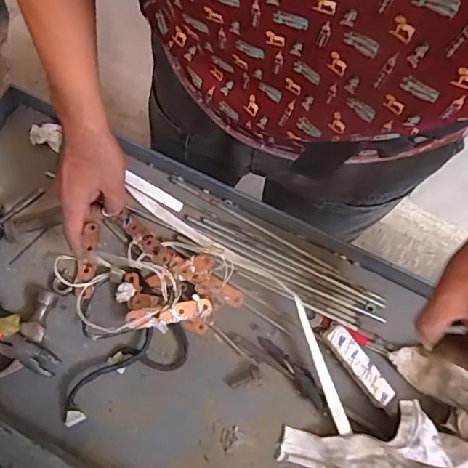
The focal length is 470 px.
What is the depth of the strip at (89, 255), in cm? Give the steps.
Endpoints: (93, 221), (84, 282)
Physical size ≈ 8.2 cm
Size in the image = √((93 - 84)² + (282 - 221)²) = 62 px
Depth = focal length × physical size / size in the image = 470 × 8.2 / 62 = 62.2 cm
